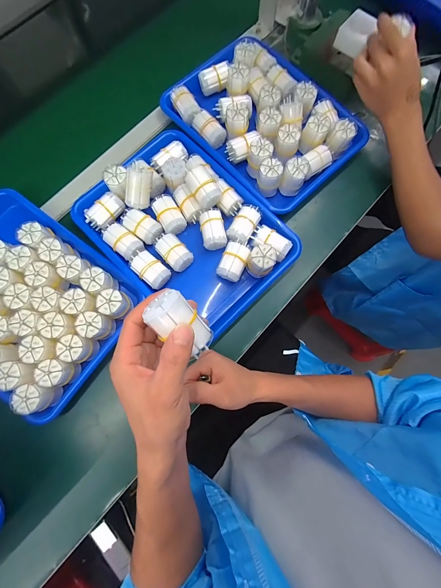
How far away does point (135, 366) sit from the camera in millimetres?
232

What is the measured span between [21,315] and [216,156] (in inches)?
15.72

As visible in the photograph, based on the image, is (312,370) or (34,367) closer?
(34,367)

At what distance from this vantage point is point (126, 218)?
0.435m

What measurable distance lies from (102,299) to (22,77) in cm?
175.5

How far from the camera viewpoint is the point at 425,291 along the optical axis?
0.572m

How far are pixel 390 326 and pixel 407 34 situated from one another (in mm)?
629

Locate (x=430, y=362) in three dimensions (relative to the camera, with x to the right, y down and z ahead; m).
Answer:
(0.841, 0.276, 1.063)

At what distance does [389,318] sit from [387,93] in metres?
0.520

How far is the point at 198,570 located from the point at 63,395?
0.280 metres

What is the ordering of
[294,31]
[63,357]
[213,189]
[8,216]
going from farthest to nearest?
[294,31]
[8,216]
[213,189]
[63,357]

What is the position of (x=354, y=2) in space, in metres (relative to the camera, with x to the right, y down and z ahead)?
(0.282, -0.613, 0.557)

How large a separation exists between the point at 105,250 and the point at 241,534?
1.328ft

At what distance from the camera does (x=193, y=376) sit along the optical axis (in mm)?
341

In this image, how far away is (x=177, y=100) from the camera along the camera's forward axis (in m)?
0.493

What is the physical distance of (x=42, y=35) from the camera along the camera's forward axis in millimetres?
1349

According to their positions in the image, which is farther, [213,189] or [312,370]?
[312,370]

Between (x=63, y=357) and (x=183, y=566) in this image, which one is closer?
(x=183, y=566)

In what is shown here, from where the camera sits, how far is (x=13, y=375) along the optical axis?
0.357 meters

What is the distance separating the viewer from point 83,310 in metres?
0.378

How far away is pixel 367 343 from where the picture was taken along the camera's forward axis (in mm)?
1017

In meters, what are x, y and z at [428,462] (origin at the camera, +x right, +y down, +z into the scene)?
(0.178, 0.144, 0.228)

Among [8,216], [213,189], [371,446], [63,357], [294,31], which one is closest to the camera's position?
[371,446]
